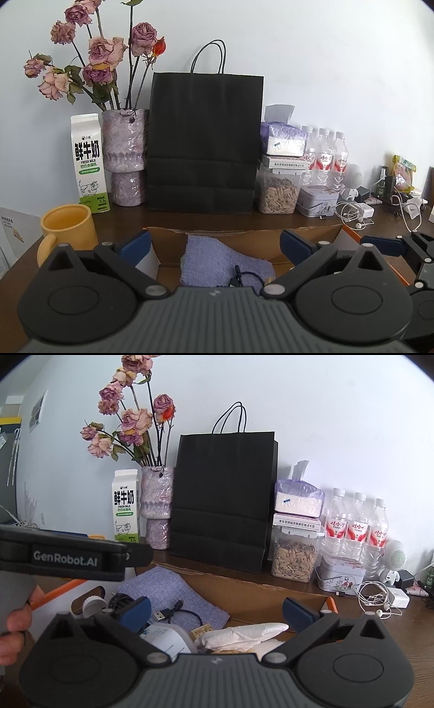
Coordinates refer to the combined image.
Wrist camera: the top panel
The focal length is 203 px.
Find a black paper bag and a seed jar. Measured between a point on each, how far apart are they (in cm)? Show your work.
Black paper bag: at (206, 141), depth ≈ 44.3 cm
Seed jar: at (278, 193), depth ≈ 47.3 cm
Gap in the image plane ≈ 20.7 cm
Depth gap = 47.3 − 44.3 = 3.0 cm
Total distance = √(gap in the image plane² + depth gap²) = √(20.7² + 3.0²) = 20.9 cm
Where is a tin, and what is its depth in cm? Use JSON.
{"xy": [317, 200], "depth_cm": 46.8}
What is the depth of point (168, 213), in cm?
47.3
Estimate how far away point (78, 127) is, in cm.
35.9
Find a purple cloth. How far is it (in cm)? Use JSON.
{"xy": [211, 258], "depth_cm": 23.6}
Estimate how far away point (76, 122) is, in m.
0.361
